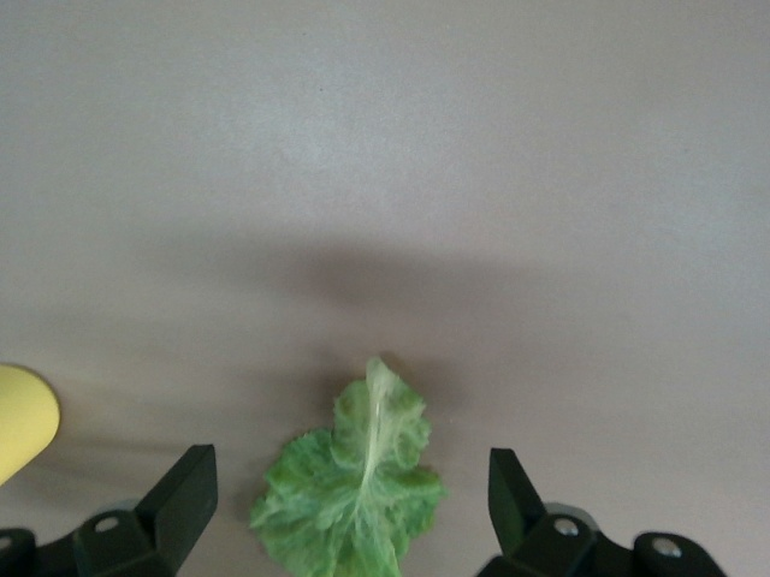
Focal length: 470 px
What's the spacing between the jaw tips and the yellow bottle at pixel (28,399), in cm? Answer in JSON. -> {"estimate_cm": 21.8}
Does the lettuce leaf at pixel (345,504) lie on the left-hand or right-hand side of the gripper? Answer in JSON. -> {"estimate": "left"}
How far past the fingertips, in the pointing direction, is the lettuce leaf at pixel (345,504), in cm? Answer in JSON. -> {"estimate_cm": 11.7}
